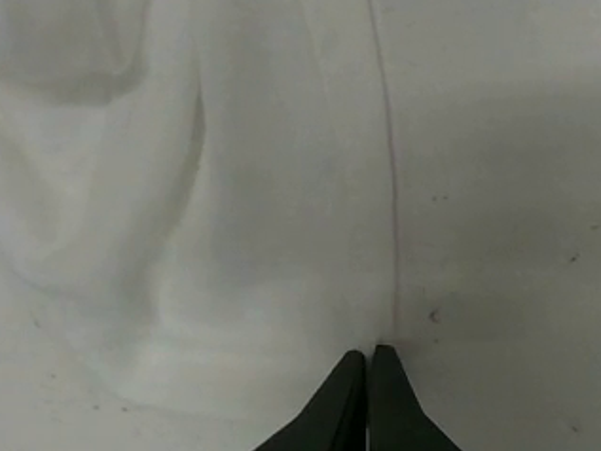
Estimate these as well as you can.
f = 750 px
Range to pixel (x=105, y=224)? I'd say 176 mm.
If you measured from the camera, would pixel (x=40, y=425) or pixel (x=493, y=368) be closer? Pixel (x=493, y=368) is the nearer one.
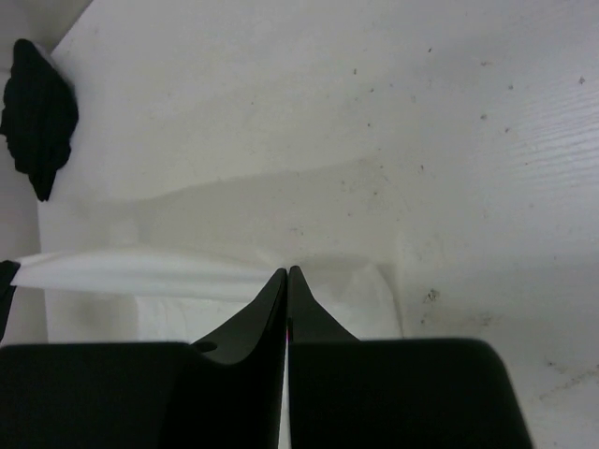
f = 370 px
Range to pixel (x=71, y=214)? I'd say 587 mm.
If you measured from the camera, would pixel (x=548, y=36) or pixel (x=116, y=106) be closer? Pixel (x=548, y=36) is the nearer one.
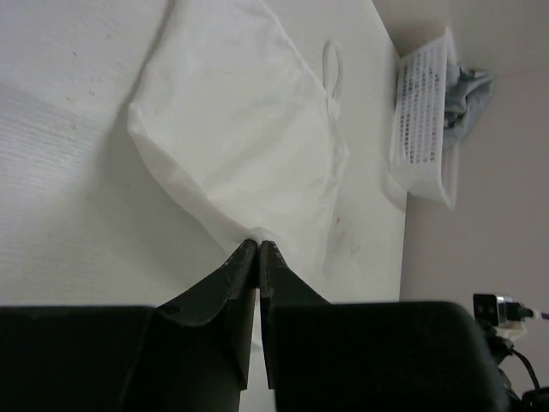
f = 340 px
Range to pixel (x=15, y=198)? I'd say 185 mm.
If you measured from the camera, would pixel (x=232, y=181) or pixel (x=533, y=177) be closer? Pixel (x=232, y=181) is the nearer one.
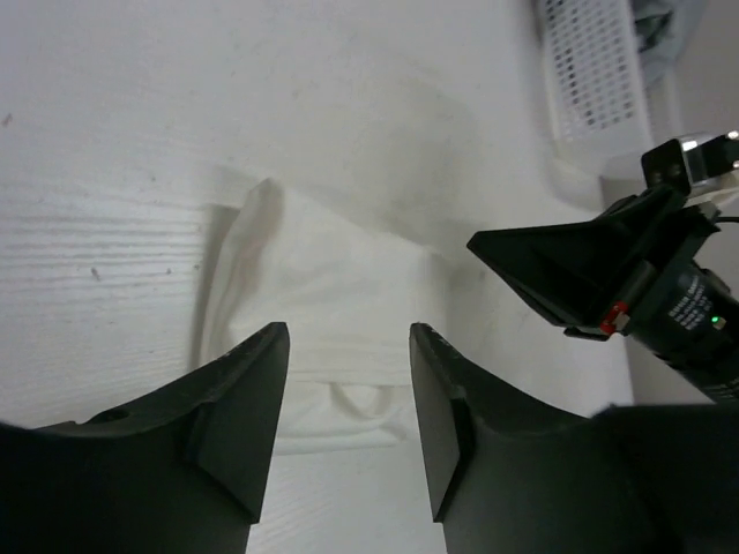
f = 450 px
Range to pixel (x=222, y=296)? I'd say 222 mm.
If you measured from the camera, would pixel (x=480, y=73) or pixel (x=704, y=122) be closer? Pixel (x=480, y=73) is the nearer one.
